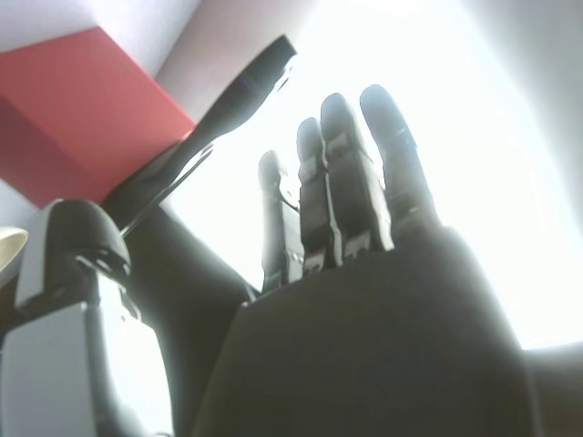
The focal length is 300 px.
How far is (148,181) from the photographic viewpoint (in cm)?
19.9

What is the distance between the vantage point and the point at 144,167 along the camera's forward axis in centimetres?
20.6

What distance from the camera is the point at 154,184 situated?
199 mm
